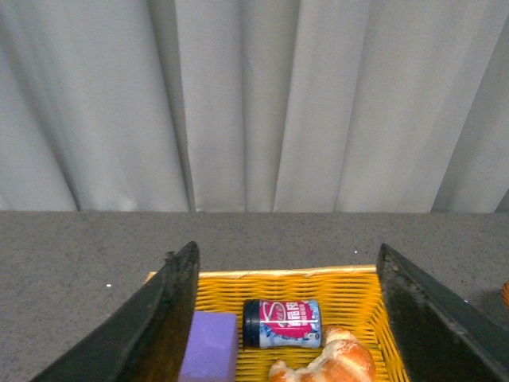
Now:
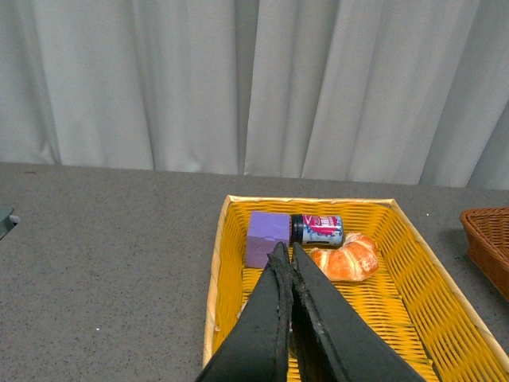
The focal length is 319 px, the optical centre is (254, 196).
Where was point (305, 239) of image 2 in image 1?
[264, 344]
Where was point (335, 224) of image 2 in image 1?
[309, 317]
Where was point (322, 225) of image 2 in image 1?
[289, 322]
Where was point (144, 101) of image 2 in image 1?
[41, 124]
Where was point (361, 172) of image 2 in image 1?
[354, 200]
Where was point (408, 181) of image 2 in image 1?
[418, 207]
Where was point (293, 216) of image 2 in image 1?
[246, 305]
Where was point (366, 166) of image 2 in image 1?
[360, 193]
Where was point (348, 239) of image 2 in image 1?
[330, 347]
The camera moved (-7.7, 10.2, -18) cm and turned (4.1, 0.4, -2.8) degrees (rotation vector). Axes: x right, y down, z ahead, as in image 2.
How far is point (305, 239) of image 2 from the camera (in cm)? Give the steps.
In image 1: (264, 344)
Lens distortion: small
Without the rotation = (264, 344) rotated by (-4.1, -0.4, 2.8) degrees = (254, 373)
Parallax in y = 373 - 239 = 134 px
Pixels from centre = 373 - 196 = 177 px
Depth = (focal length * move down - pixels from centre * move ahead) / parallax = (319 * 10.2 - 177 * (-18)) / 134 = (3253.8 - (-3186)) / 134 = 6439.8 / 134 = 48.1 cm
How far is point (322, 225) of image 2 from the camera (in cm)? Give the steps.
In image 1: (289, 322)
Lens distortion: small
Without the rotation = (289, 322) rotated by (-4.1, -0.4, 2.8) degrees = (281, 351)
Parallax in y = 351 - 225 = 126 px
Pixels from centre = 351 - 196 = 155 px
Depth = (focal length * move down - pixels from centre * move ahead) / parallax = (319 * 10.2 - 155 * (-18)) / 126 = (3253.8 - (-2790)) / 126 = 6043.8 / 126 = 48.0 cm
